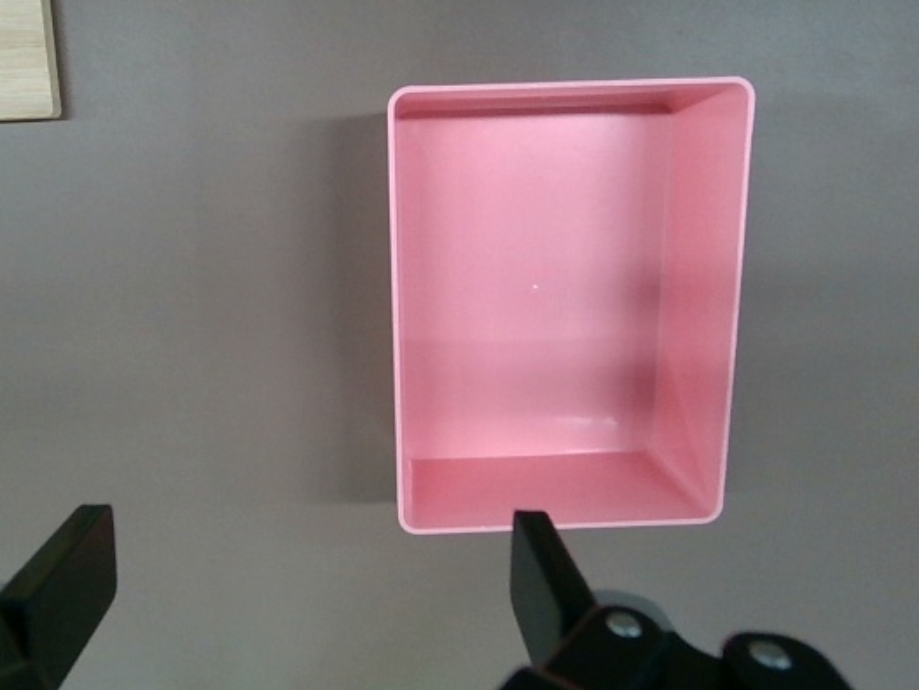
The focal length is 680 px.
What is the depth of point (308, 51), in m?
0.531
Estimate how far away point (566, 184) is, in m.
0.552
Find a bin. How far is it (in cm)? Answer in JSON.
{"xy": [568, 301], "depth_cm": 57.2}
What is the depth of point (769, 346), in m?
0.581
